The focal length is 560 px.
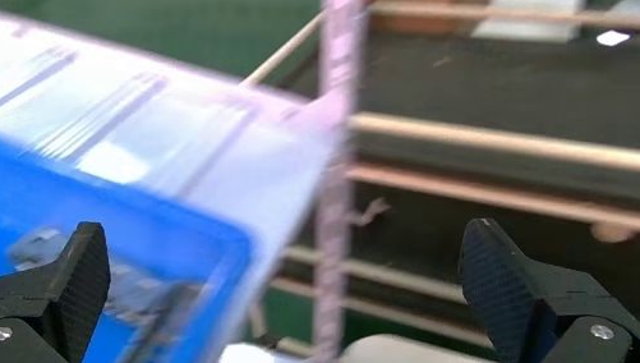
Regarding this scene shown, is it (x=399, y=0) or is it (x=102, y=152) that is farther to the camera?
(x=399, y=0)

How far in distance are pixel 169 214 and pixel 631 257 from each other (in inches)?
53.35

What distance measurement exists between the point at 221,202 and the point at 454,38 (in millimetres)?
1312

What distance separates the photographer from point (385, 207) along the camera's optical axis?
160.3 cm

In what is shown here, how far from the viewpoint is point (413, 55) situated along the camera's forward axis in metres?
1.541

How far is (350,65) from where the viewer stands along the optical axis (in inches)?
20.80

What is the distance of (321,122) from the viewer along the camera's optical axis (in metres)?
0.568

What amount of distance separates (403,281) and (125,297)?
1088 millimetres

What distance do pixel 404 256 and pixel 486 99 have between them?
0.435m

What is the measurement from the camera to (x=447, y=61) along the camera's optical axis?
1499mm

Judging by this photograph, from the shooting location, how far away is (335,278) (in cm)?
69.0

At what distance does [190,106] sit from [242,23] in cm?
359.6

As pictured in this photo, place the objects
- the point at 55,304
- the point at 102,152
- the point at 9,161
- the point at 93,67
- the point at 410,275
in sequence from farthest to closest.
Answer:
1. the point at 410,275
2. the point at 93,67
3. the point at 102,152
4. the point at 9,161
5. the point at 55,304

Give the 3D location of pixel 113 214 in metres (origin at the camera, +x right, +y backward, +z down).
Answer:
(-0.142, -0.367, 0.022)

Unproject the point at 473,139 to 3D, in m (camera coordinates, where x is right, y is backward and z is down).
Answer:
(0.269, -1.040, -0.073)

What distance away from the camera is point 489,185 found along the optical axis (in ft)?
3.508

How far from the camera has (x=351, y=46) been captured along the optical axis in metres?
0.518

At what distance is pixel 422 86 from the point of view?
1.366 metres

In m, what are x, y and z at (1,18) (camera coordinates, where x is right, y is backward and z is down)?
(-0.403, -0.668, -0.208)

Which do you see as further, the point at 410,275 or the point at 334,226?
the point at 410,275

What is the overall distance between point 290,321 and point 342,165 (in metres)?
1.044

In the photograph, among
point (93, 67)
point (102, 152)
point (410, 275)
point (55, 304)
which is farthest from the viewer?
point (410, 275)

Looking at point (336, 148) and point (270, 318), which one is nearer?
point (336, 148)
